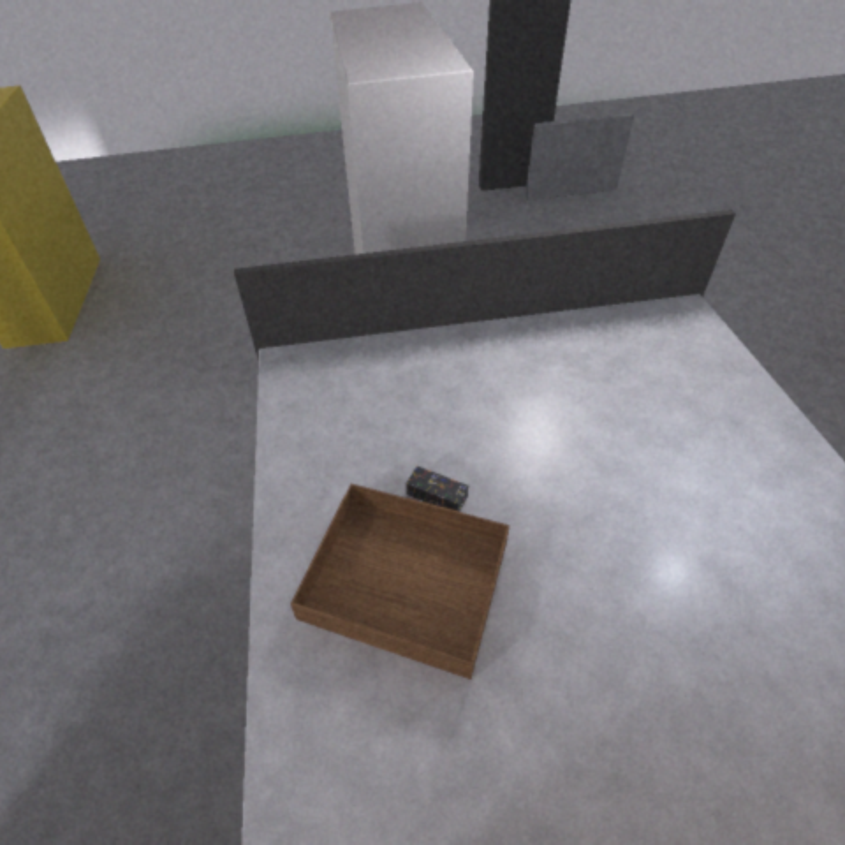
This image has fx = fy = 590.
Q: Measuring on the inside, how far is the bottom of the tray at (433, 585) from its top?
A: around 5 cm
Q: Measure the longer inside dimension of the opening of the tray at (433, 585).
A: around 29 cm
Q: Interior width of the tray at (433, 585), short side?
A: around 24 cm
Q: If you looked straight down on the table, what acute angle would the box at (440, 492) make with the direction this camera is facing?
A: around 63 degrees
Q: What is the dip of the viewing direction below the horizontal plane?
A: around 47 degrees
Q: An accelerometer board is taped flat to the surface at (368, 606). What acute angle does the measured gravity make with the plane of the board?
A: around 90 degrees
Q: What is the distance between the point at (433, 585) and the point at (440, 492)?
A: around 18 cm
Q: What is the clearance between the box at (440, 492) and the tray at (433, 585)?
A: around 3 cm
